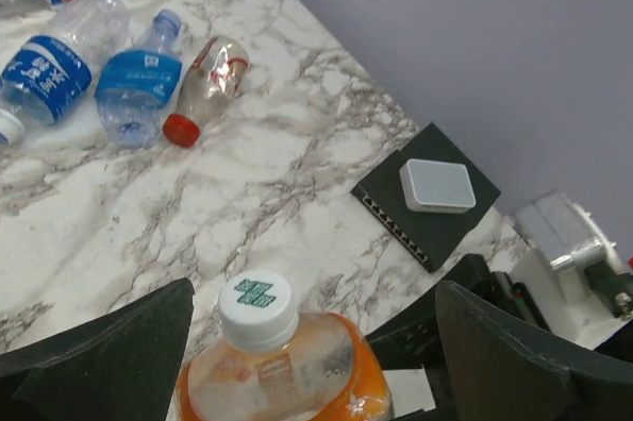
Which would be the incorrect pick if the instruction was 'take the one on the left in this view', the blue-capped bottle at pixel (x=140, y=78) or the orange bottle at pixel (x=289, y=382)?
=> The orange bottle
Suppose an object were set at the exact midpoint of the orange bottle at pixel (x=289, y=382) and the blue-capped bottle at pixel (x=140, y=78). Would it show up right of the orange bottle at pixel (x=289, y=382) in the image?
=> No
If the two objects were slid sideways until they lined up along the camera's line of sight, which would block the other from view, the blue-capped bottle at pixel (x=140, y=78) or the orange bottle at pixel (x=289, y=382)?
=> The orange bottle
